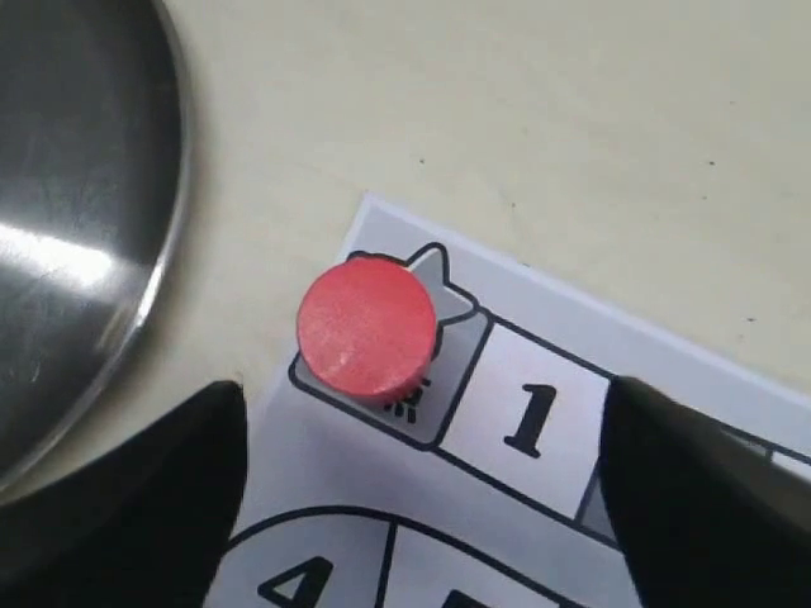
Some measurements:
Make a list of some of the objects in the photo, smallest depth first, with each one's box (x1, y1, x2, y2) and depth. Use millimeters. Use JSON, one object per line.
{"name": "red round token", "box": [297, 257, 437, 405], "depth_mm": 150}
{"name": "white printed game board", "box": [207, 195, 811, 608], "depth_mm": 193}
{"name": "dark metal pan", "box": [0, 0, 190, 488], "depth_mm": 216}

